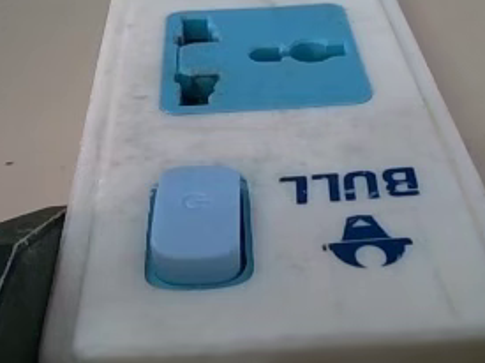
What width must the gripper clear to close on the pale blue switch (centimeters)?

1.1 centimetres.

